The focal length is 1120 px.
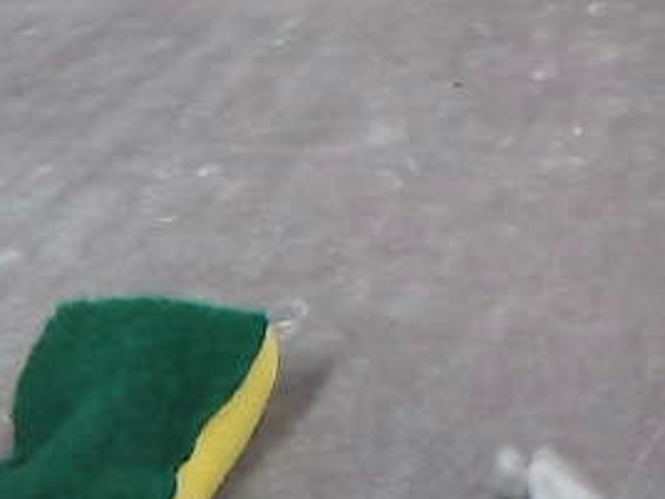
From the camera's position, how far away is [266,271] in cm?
41.2

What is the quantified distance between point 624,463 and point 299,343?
0.121 metres

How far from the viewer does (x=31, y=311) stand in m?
0.419

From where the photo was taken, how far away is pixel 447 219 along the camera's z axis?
0.419 metres

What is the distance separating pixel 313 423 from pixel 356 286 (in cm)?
7.0

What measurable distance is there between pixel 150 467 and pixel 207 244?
0.506ft

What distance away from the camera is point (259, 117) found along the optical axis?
525mm

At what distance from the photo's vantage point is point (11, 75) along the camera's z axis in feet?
2.027

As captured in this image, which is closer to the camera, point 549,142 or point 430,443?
point 430,443

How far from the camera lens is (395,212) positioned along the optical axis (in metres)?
0.430

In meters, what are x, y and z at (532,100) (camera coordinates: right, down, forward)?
(0.088, -0.067, 0.492)

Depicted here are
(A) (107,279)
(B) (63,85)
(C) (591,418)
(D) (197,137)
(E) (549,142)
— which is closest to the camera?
(C) (591,418)

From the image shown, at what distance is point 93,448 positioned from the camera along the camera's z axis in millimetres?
294

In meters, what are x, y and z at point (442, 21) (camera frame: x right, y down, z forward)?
(0.058, -0.120, 0.589)

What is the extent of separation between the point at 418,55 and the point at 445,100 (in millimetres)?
56

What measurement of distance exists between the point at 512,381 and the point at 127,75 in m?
0.327

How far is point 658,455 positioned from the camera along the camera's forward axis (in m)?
0.294

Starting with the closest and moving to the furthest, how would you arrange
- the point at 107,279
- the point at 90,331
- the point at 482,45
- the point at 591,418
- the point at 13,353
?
the point at 591,418
the point at 90,331
the point at 13,353
the point at 107,279
the point at 482,45

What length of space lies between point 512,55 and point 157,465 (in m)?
0.312

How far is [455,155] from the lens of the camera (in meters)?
0.461

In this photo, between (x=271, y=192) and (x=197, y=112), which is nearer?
(x=271, y=192)

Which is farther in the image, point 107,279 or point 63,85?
point 63,85

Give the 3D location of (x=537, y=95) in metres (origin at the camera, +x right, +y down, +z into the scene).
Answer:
(0.091, -0.070, 0.496)
